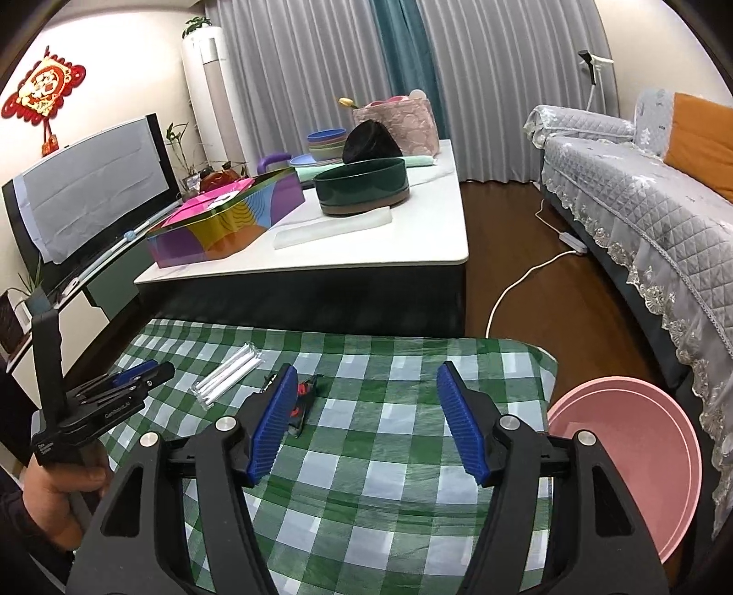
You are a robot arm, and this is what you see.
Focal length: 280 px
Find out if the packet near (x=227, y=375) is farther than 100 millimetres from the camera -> Yes
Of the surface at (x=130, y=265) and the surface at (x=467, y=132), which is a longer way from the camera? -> The surface at (x=467, y=132)
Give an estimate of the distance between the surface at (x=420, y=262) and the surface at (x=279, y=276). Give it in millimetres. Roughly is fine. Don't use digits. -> One hundred fifty-six millimetres
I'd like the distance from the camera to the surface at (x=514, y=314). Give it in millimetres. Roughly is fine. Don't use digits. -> Seven hundred twenty-one millimetres
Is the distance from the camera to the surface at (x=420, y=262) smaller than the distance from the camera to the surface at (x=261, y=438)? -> No
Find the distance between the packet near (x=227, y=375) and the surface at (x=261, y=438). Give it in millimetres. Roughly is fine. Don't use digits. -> Two hundred seventy-five millimetres
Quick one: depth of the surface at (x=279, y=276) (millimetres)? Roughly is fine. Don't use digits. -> Three hundred two millimetres
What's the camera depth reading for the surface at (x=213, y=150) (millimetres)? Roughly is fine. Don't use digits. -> One thousand five hundred eighty-nine millimetres
